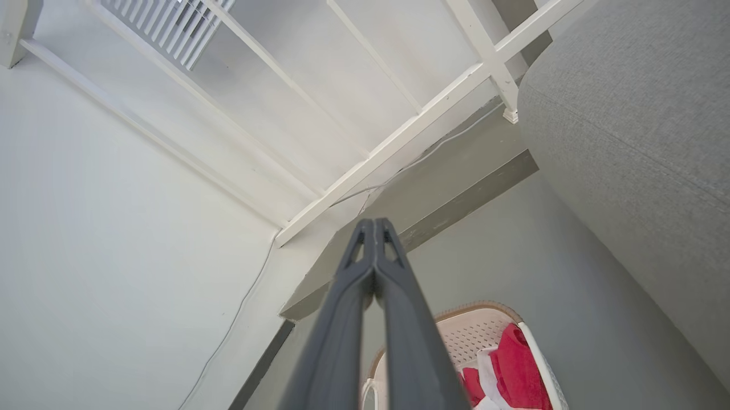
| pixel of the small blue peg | not in this picture |
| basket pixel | (482, 324) |
